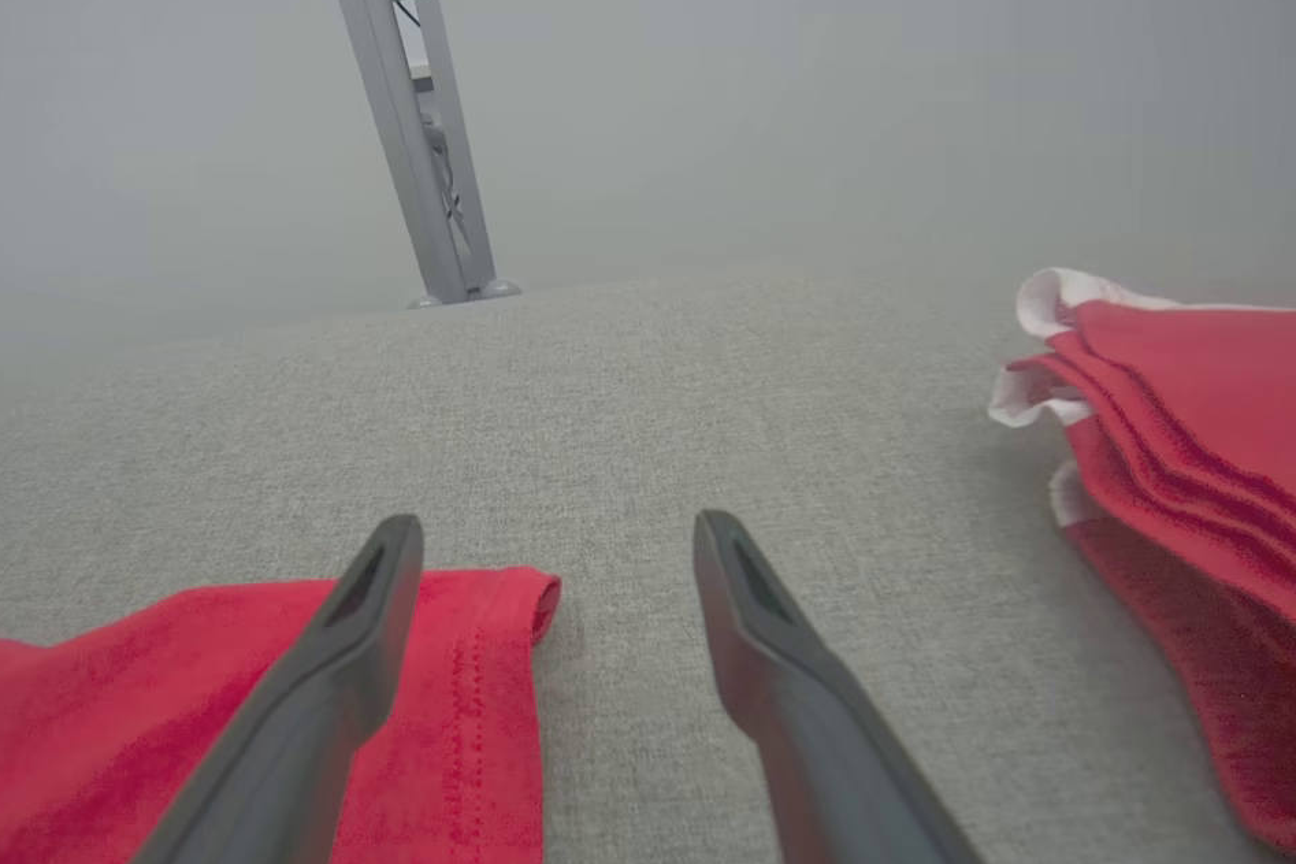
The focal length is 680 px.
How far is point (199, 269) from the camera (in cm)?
62.5
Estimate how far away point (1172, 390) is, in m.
0.14
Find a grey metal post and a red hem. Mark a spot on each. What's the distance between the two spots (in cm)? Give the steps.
Grey metal post: pixel (407, 117), depth ≈ 55.1 cm
Red hem: pixel (485, 693), depth ≈ 13.9 cm
Offset across the image ≈ 34.9 cm
Depth offset = 55.1 − 13.9 = 41.2 cm
Total distance = √(offset across the image² + depth offset²) = √(34.9² + 41.2²) = 54.0 cm
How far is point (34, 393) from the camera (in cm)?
32.9
